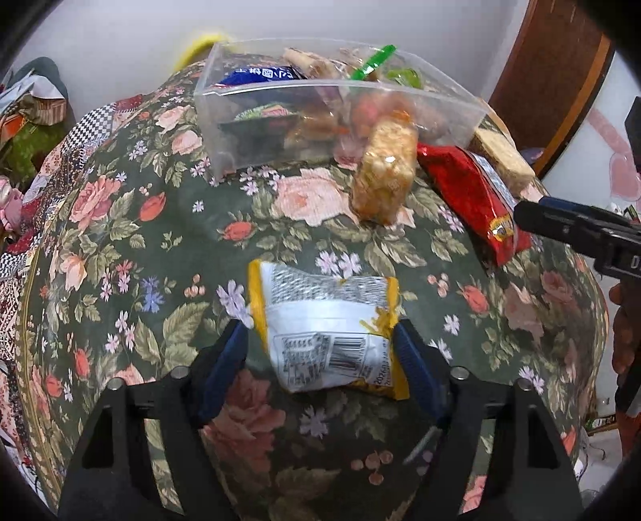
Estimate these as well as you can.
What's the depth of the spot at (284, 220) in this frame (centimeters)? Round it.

That's 15cm.

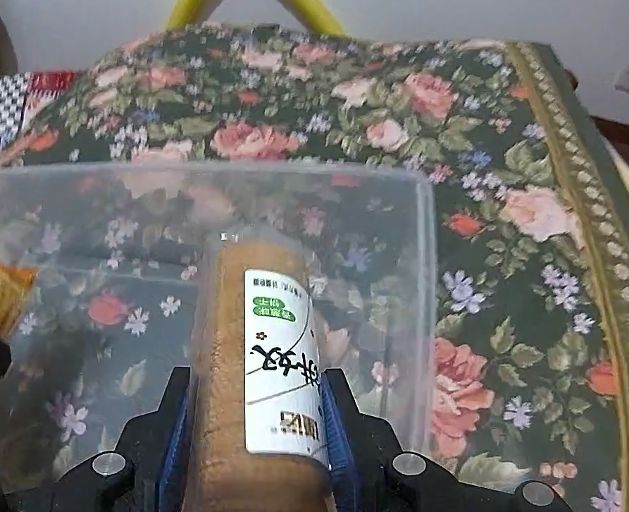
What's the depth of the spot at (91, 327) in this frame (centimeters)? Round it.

That's 20cm.

